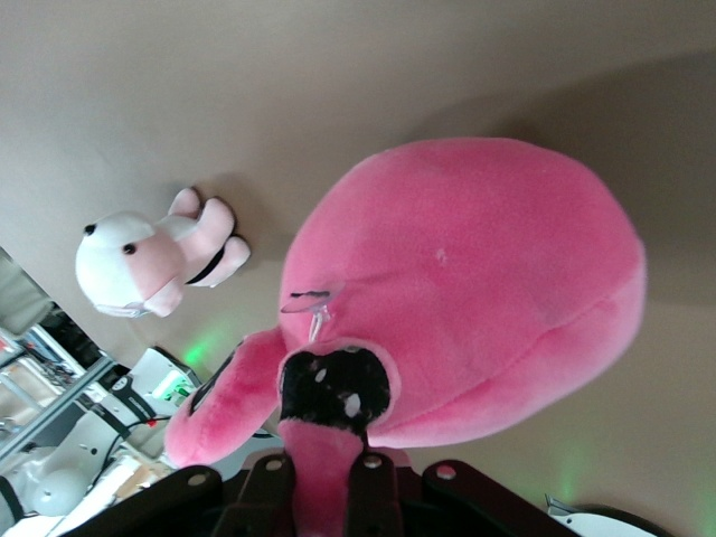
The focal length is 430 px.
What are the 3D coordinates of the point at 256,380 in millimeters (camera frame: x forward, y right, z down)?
(175, -42, 45)

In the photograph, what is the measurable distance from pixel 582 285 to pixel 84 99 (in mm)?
605

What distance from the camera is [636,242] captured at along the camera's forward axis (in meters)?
0.208

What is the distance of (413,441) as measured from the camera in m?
0.159

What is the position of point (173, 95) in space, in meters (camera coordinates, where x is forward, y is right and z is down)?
(0.439, -0.191, -0.178)

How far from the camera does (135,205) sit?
2.138 feet

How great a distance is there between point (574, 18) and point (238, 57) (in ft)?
0.852

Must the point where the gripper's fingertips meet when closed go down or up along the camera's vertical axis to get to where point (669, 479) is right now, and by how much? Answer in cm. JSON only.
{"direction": "down", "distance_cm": 14.1}

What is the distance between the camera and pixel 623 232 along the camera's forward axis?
20.0 cm

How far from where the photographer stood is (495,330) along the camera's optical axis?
0.512 feet

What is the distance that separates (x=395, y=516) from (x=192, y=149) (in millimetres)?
475

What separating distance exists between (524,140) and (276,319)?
45.8 cm

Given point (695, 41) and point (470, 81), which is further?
point (470, 81)

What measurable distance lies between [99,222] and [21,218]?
835 millimetres

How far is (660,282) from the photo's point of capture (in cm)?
29.1

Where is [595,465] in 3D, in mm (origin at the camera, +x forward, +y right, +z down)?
(460, 252, 210)

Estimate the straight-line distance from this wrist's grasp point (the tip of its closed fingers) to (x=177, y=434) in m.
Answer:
0.064

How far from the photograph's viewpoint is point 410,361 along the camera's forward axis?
0.475ft

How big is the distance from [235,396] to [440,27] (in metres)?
0.240

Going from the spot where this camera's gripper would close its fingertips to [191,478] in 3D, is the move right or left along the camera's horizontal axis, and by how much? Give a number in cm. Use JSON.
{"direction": "left", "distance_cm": 3.2}

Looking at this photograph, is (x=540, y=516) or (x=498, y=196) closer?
(x=540, y=516)

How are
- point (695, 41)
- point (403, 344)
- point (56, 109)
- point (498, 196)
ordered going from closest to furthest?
point (403, 344) < point (498, 196) < point (695, 41) < point (56, 109)

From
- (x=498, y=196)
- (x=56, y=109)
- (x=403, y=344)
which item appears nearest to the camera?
(x=403, y=344)

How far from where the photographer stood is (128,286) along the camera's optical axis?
43.7 cm

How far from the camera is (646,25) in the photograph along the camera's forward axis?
212 millimetres

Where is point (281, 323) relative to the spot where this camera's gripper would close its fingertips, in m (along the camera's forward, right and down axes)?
(0.026, -0.024, -0.036)
